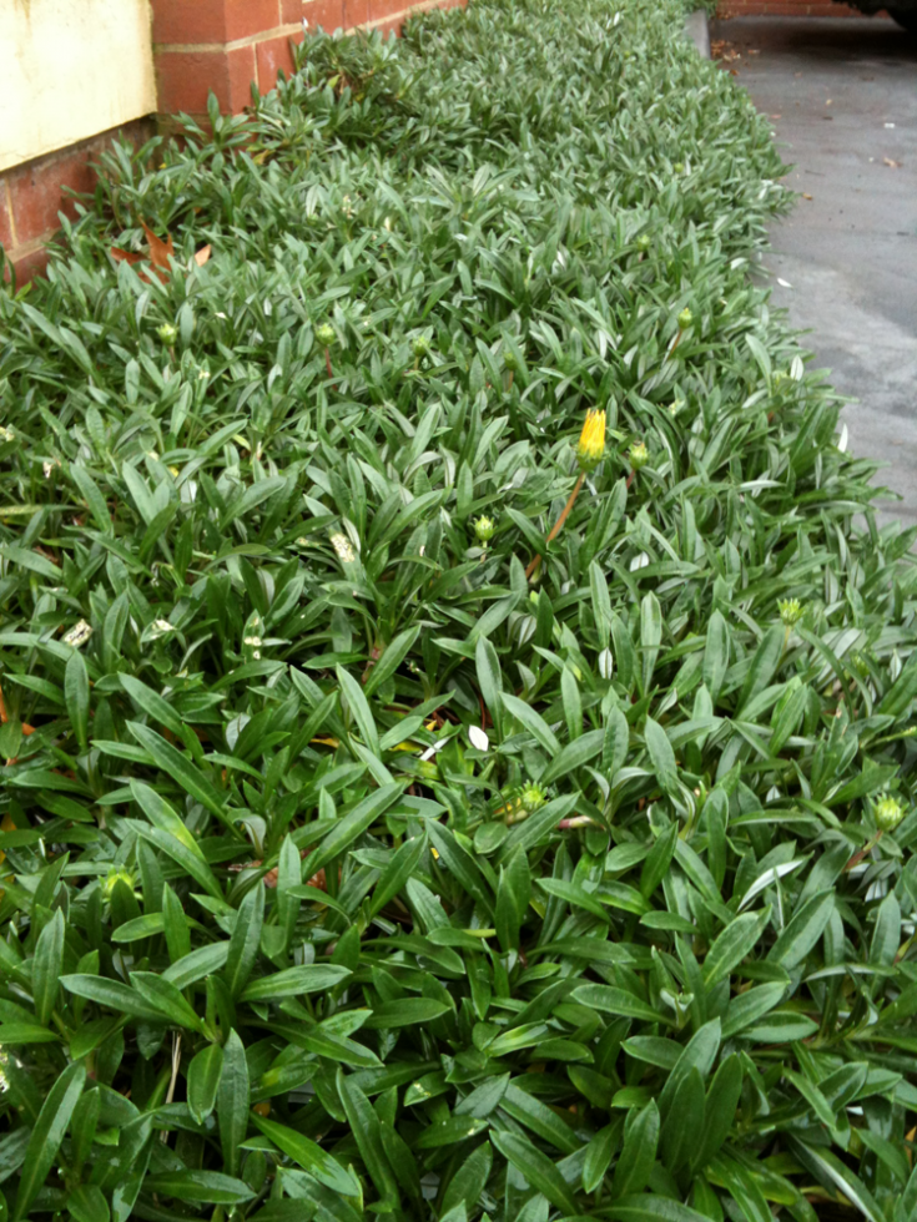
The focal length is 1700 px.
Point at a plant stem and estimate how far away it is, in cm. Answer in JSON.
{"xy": [559, 521], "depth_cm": 114.4}
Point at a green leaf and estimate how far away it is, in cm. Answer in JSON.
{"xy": [233, 1102], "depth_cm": 82.9}
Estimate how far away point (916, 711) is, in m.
1.057
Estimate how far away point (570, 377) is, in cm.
131.2
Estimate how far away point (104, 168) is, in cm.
165.3
